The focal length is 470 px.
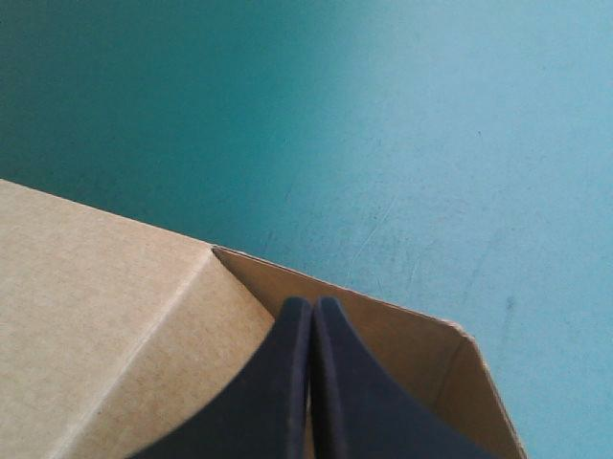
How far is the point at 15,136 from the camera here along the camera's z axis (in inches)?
19.33

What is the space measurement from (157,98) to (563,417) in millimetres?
442

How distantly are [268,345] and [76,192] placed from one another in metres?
0.418

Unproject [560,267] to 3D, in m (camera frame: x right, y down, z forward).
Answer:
(0.191, 0.045, 0.357)

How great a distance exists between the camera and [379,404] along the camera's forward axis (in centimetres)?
7.4

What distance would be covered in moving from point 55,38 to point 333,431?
59.8 cm

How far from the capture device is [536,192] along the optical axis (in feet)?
1.257

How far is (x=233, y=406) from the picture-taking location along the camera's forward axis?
72 millimetres

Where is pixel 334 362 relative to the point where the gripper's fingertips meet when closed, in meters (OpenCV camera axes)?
(0.004, -0.004, -0.036)

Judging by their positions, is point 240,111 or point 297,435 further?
point 240,111

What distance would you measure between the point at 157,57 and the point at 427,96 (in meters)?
0.284

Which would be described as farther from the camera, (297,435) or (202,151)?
(202,151)

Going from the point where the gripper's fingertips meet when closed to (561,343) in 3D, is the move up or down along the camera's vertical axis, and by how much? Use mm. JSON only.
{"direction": "down", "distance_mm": 64}

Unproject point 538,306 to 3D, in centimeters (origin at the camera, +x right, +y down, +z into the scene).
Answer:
(17.0, 7.3, 34.9)

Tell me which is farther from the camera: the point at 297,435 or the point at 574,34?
the point at 574,34

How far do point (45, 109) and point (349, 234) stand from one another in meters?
0.350

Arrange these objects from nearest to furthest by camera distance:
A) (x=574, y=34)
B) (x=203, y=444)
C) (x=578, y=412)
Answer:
(x=203, y=444), (x=578, y=412), (x=574, y=34)

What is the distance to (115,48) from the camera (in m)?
0.521

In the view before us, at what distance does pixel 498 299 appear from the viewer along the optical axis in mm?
355

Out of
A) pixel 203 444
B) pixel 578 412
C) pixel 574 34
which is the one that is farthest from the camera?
pixel 574 34

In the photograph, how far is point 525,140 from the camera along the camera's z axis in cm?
40.3

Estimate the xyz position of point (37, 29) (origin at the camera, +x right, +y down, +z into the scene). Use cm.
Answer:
(-30.9, -20.6, 55.2)

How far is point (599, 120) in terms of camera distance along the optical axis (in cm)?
40.0

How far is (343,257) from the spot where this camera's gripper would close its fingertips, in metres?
0.265

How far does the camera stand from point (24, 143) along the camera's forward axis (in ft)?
1.592

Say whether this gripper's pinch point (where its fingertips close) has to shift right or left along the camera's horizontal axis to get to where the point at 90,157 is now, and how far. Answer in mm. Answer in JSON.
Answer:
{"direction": "left", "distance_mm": 211}

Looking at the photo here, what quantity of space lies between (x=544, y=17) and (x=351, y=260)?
0.300 m
